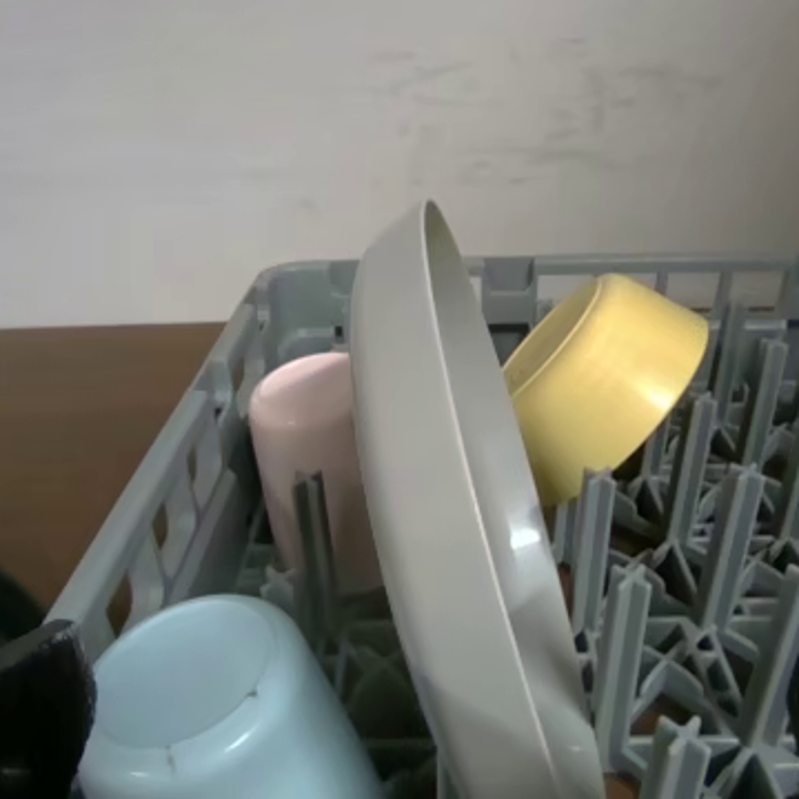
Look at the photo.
To grasp the yellow bowl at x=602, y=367, the jaws have to slide right.
The distance separating the pale round plate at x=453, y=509 from the fingertips is 3.5cm.
The fingertips would draw even with the yellow bowl after a forward move of 20.6cm.
